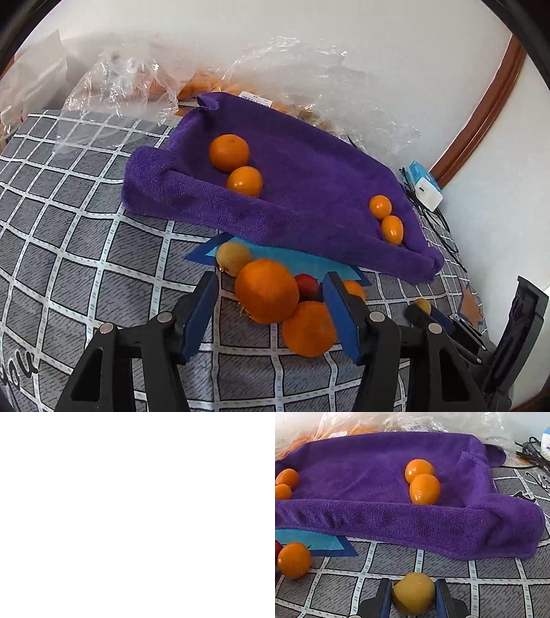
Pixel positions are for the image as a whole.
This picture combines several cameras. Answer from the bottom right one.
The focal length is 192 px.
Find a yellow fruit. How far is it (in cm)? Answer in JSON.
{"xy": [412, 593], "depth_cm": 10.6}
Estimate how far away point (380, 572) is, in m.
0.15
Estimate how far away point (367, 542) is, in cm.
17.2
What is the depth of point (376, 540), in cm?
17.2
